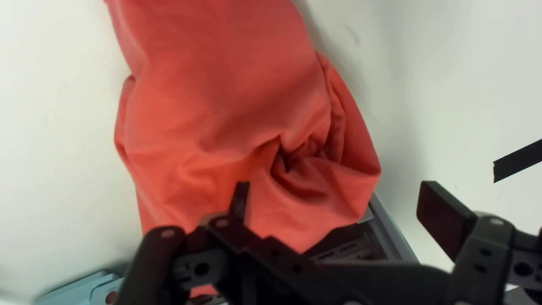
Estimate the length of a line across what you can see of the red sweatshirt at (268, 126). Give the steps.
Real size ≈ 17.2 cm
Edge pixels: (115, 126), (366, 126)
Apparent size = 366 - 115 = 251 px
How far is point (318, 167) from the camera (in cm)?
20.4
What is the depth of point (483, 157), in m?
0.363
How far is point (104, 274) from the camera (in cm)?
36.2
